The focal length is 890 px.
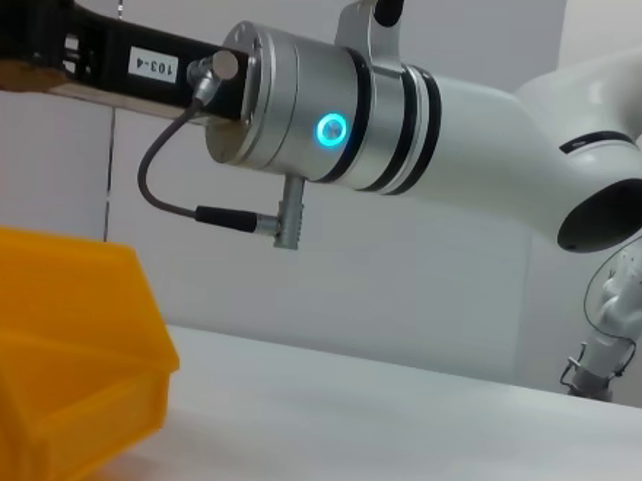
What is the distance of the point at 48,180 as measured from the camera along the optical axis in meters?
0.829

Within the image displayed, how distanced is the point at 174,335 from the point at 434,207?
0.263 m

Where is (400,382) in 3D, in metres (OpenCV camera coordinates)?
(0.065, 0.117, 0.726)

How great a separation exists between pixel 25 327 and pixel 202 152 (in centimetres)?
36.0

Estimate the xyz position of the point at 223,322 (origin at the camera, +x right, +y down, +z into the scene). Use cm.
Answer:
(-9.3, 7.9, 84.4)

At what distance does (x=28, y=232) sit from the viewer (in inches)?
19.94

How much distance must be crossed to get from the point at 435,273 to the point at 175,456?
0.343 metres

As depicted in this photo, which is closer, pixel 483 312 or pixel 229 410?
pixel 229 410

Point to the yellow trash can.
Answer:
[16,354]

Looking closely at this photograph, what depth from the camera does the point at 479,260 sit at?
778 mm

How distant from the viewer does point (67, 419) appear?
0.384 meters

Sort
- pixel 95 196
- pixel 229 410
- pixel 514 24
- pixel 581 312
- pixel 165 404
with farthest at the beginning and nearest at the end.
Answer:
pixel 581 312 → pixel 95 196 → pixel 514 24 → pixel 229 410 → pixel 165 404

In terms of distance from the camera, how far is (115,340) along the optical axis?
0.490m

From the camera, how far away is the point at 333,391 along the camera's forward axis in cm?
68.0

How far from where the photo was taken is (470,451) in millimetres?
579

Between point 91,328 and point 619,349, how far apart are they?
162.4 cm

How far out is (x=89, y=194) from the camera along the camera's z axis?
2.766 ft

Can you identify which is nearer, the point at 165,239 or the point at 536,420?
the point at 536,420
